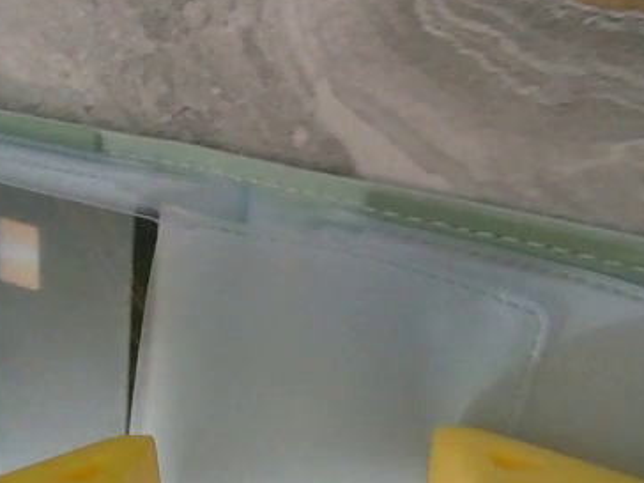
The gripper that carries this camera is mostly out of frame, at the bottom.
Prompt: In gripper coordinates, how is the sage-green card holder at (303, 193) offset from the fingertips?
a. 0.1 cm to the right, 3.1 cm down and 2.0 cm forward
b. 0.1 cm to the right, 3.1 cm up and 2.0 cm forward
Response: b

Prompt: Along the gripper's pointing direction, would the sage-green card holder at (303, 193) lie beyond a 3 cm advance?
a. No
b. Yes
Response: a

